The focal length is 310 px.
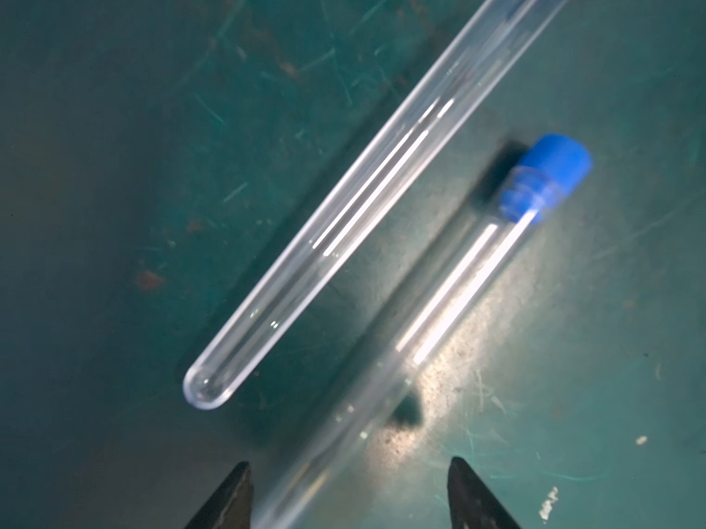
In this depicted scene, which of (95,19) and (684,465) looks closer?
(95,19)

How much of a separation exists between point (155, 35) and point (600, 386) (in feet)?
0.57

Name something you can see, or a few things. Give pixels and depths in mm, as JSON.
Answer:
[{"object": "mat", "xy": [56, 229], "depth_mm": 85}, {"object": "capped test tube", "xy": [440, 316], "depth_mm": 101}]

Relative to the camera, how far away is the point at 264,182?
0.291 ft

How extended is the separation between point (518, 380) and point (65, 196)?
14.9cm

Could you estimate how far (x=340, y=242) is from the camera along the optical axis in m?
0.09

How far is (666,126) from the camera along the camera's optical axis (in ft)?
0.33

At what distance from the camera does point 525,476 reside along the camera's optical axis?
11.7 centimetres

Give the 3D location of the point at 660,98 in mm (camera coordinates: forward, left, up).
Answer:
(97, -94, 47)

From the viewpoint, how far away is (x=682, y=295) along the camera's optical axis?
0.364 ft

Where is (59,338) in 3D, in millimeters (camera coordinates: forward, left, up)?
(89, 86, -20)

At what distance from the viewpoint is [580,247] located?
10.3 cm

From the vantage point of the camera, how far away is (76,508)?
0.10 metres

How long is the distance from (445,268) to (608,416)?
0.291 feet

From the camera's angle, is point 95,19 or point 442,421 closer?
point 95,19

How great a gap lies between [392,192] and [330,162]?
20 mm

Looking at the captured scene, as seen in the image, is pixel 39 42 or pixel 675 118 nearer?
pixel 39 42

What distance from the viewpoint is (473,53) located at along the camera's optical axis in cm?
8.9
